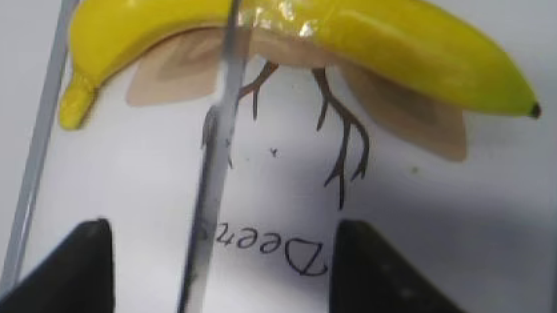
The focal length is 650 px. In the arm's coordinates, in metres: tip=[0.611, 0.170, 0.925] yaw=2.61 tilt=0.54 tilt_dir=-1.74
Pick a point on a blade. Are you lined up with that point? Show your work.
Blade: at (228, 131)
Spot straight below the gripper: (288, 231)
Gap right in the image ≈ -0.023 m
Gap up in the image ≈ 0.039 m
Image right, in the arm's axes = (cos(yaw), sin(yaw)) = (cos(2.61), sin(2.61)) = (-0.862, 0.507)
Image up, in the arm's axes = (-sin(yaw), cos(yaw)) = (-0.507, -0.862)
Move = gap right × image right + gap up × image up = -0.023 × (-0.862, 0.507) + 0.039 × (-0.507, -0.862) = (0.000, -0.045) m
Target = tip + move = (0.611, 0.170) + (0.000, -0.045) = (0.611, 0.125) m
Distance to move = √(0.000² + (-0.045)²) = 0.045 m
Lined up (within 0.02 m)? 0.045 ≥ 0.02, so no
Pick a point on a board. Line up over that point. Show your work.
Board: at (485, 184)
Spot straight below the gripper: (288, 231)
Gap right in the image ≈ 0.070 m
Gap up in the image ≈ 0.018 m
Image right, in the arm's axes = (cos(yaw), sin(yaw)) = (cos(2.61), sin(2.61)) = (-0.862, 0.507)
Image up, in the arm's axes = (-sin(yaw), cos(yaw)) = (-0.507, -0.862)
Move = gap right × image right + gap up × image up = 0.070 × (-0.862, 0.507) + 0.018 × (-0.507, -0.862) = (-0.069, 0.020) m
Target = tip + move = (0.611, 0.170) + (-0.069, 0.020) = (0.542, 0.190) m
Distance to move = √((-0.069)² + 0.020²) = 0.072 m
Already lined up (within 0.02 m)? 0.072 ≥ 0.02, so no
